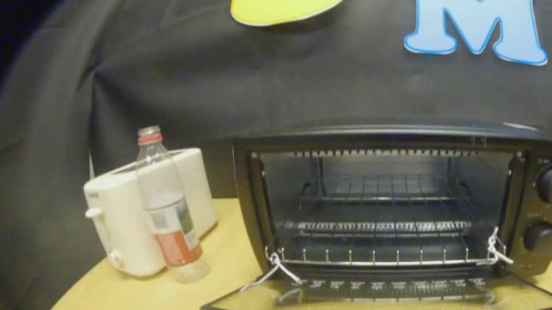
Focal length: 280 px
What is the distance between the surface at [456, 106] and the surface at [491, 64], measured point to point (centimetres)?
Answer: 14.9 centimetres
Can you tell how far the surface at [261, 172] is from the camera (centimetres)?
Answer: 28.9 centimetres
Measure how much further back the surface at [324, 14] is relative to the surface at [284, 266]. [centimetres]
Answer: 24.9 centimetres
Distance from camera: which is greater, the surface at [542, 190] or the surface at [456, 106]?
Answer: The surface at [456, 106]
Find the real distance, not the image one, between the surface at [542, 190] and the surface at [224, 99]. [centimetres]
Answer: 65.4 centimetres
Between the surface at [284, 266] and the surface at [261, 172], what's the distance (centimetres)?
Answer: 13.5 centimetres
